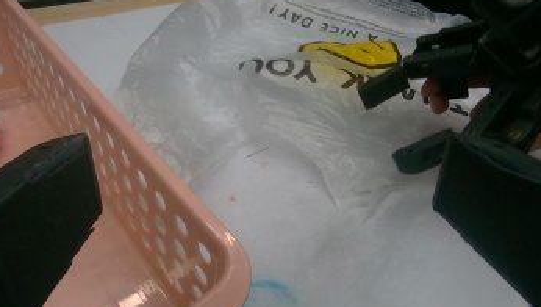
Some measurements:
What's the range from the camera to pixel (x=435, y=290)?
8.2 inches
Which is nearer in depth, pixel (x=285, y=223) or pixel (x=49, y=21)?
pixel (x=285, y=223)
What is the true 3D distance from pixel (x=213, y=179) to pixel (x=285, y=223)?
2.4 inches
Where along the depth axis is pixel (x=213, y=179), counting from the camera?
9.5 inches
